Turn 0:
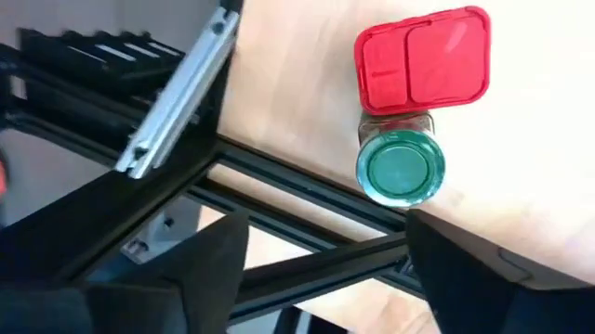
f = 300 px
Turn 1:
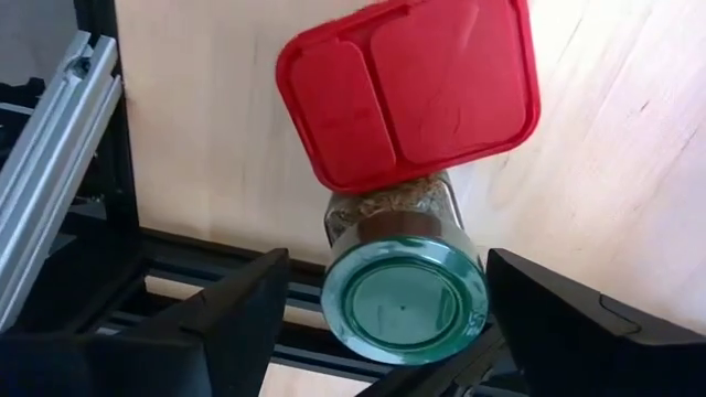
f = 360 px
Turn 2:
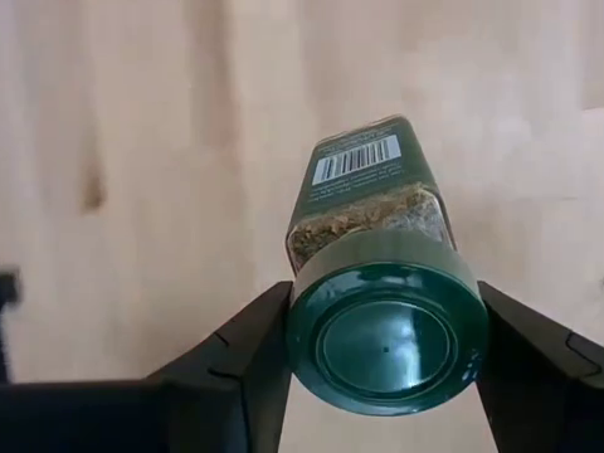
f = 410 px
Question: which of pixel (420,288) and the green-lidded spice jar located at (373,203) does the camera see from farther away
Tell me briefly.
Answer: The more distant is the green-lidded spice jar located at (373,203).

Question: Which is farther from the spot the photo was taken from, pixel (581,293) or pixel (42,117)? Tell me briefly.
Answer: Pixel (42,117), by depth.

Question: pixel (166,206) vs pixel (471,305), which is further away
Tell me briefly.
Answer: That's pixel (166,206).

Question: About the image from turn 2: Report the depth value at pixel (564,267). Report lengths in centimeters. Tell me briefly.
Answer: Around 20.7 centimeters.

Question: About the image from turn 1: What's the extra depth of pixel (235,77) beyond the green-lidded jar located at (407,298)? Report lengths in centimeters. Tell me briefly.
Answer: It's 8.5 centimeters deeper.

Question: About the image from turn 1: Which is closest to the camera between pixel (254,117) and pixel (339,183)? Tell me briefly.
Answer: Pixel (339,183) is nearer.

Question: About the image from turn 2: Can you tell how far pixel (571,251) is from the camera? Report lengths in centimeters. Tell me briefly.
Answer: The camera is 20.5 centimeters from pixel (571,251).

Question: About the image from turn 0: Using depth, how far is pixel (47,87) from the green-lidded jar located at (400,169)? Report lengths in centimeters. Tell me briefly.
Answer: The distance is about 35.2 centimeters.

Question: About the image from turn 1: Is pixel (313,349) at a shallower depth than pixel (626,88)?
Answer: Nope.

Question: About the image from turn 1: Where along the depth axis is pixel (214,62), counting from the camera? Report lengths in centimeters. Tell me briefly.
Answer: About 17.1 centimeters.

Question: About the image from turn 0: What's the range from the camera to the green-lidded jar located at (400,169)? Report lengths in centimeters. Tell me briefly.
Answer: Estimated at 15.1 centimeters.

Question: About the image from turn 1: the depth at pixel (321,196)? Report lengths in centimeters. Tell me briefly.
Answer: Looks like 19.9 centimeters.

